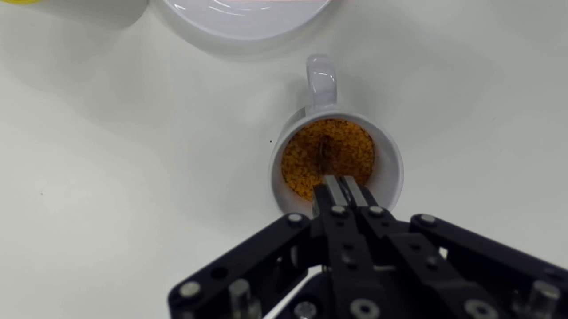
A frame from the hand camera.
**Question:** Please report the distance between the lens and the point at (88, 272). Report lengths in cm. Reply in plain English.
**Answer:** In this image, the depth of the point at (88, 272) is roughly 35.0 cm.

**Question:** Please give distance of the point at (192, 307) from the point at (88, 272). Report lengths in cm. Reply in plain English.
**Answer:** Going straight from the point at (192, 307) to the point at (88, 272) covers 35.0 cm.

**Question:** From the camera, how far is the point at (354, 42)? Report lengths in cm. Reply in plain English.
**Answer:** In this image, the depth of the point at (354, 42) is roughly 27.1 cm.

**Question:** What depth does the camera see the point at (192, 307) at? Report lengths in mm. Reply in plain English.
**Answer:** Looking through the camera, the point at (192, 307) is about 76 mm away.

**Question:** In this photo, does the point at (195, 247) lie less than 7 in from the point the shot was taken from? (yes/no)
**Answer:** no

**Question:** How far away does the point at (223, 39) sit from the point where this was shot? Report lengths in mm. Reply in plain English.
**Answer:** In this image, the depth of the point at (223, 39) is roughly 276 mm.

